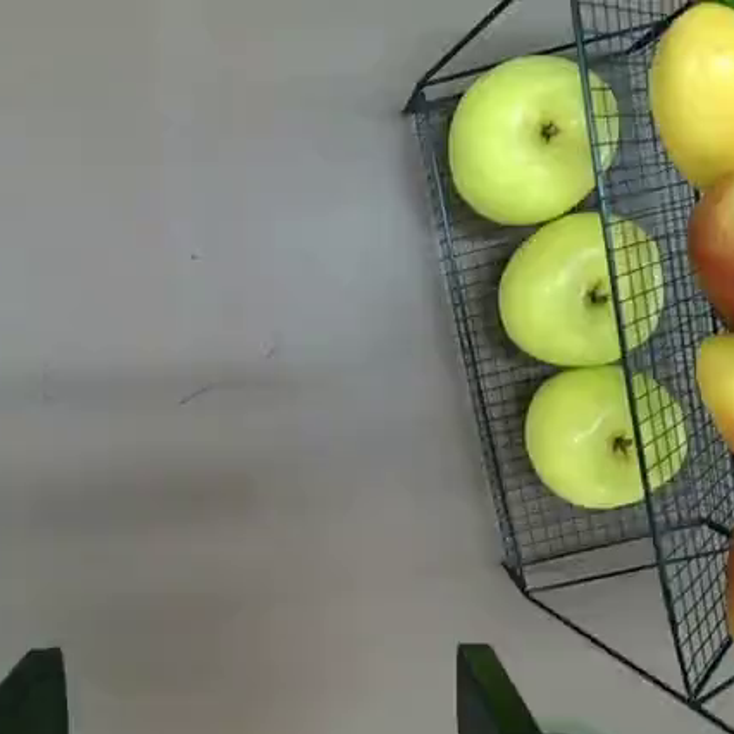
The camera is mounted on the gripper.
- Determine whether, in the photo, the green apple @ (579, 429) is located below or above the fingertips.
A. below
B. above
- B.
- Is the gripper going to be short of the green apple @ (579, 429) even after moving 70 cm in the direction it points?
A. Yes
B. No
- B.
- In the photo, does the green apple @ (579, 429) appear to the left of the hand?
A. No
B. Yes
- A.
